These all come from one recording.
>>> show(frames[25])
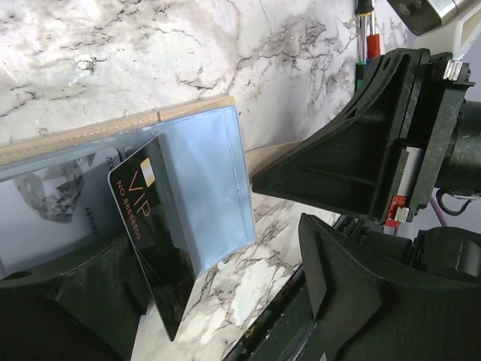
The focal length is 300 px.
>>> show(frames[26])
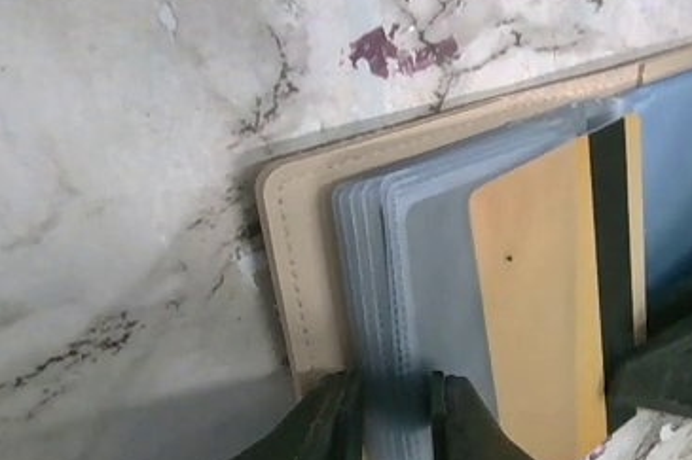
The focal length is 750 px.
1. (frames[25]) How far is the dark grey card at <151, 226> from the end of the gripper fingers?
The gap is 3.8 centimeters.
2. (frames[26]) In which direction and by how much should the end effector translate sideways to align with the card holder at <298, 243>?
1.7 centimeters to the left.
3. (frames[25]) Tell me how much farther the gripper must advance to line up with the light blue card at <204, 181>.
Around 3.1 centimeters forward.
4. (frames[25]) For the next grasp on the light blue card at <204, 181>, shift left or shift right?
It's left for the light blue card at <204, 181>.
